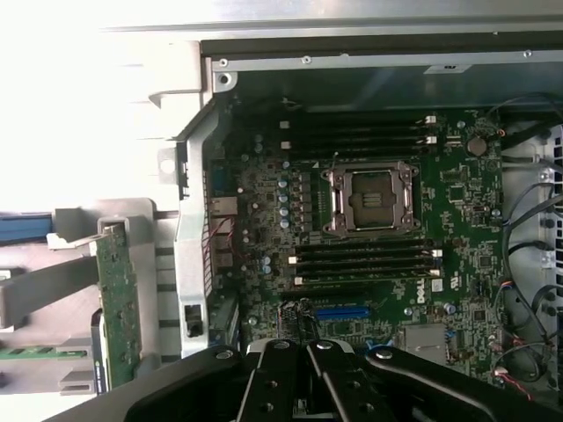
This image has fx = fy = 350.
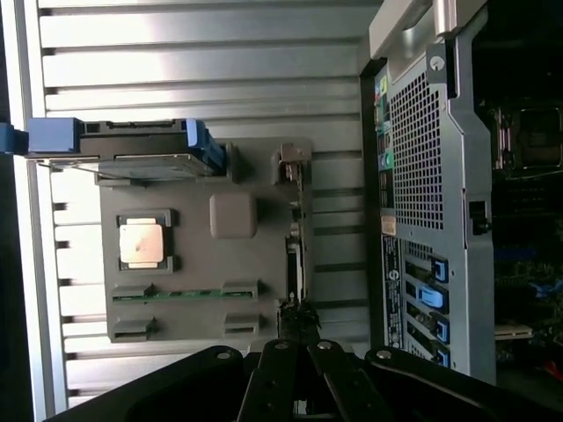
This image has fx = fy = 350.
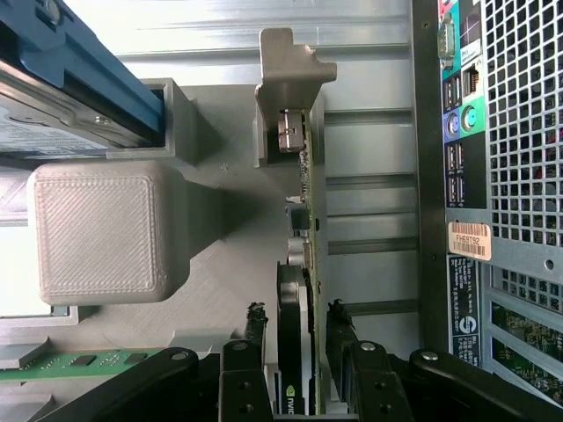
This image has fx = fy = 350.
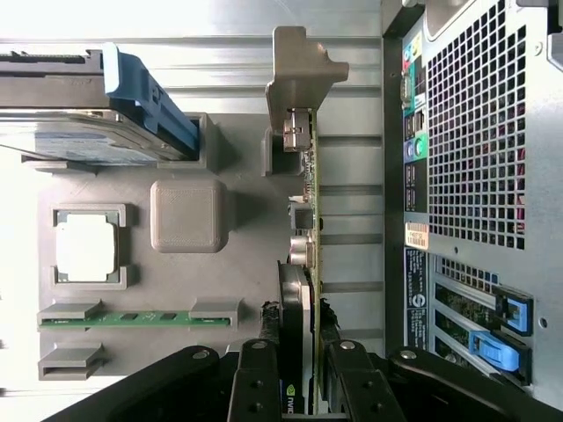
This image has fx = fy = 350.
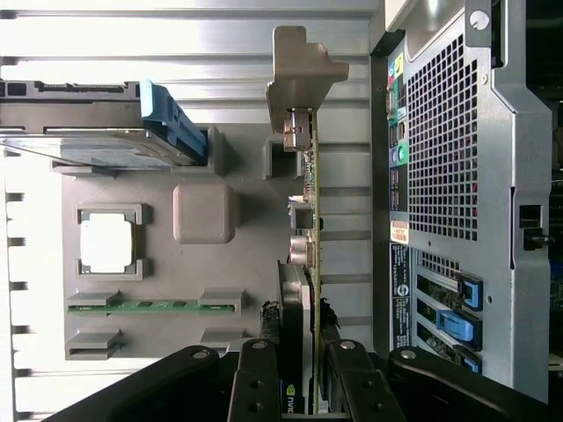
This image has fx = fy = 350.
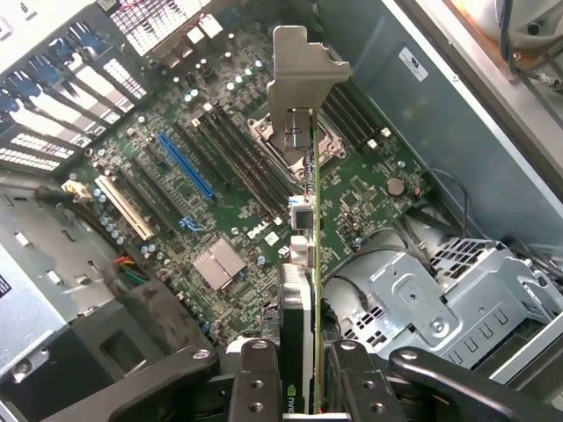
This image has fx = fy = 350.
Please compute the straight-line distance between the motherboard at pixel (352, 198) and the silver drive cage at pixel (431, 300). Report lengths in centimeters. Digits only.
13.8
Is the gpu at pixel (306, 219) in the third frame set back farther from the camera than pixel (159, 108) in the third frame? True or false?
false
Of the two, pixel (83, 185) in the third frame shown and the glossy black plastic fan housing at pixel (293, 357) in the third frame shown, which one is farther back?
glossy black plastic fan housing at pixel (293, 357) in the third frame shown
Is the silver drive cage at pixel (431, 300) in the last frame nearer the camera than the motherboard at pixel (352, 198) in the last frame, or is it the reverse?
silver drive cage
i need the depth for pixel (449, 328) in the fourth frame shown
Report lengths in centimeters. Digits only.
23.9
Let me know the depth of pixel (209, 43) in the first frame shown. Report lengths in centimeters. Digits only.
20.4
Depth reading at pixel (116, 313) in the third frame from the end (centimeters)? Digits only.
26.7
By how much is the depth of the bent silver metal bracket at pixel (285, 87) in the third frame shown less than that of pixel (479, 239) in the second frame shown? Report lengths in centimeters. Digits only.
10.9
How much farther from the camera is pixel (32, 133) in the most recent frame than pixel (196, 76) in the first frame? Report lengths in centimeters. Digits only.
10.1
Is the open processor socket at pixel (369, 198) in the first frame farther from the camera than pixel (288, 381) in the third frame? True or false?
true
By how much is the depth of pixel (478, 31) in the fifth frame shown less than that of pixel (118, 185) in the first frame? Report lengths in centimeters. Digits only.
21.3
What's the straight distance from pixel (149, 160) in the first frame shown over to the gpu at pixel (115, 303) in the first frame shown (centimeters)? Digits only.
15.3
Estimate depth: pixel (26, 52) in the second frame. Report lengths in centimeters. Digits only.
35.5
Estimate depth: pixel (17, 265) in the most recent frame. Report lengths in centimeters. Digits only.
24.3
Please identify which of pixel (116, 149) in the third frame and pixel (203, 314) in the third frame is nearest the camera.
pixel (116, 149) in the third frame
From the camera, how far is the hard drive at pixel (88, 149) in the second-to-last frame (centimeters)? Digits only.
19.7
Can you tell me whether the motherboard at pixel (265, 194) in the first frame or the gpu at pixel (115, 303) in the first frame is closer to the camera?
gpu
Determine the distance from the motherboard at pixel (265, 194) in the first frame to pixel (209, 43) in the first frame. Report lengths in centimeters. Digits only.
17.5
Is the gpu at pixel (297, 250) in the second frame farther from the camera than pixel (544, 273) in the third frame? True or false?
true
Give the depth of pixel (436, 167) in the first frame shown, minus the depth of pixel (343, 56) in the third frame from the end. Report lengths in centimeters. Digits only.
8.4
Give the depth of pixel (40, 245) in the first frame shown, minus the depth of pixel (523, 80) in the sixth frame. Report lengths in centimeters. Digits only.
-5.6
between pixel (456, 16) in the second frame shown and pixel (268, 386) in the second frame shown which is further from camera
pixel (456, 16) in the second frame shown
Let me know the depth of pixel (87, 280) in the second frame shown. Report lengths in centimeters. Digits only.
36.4
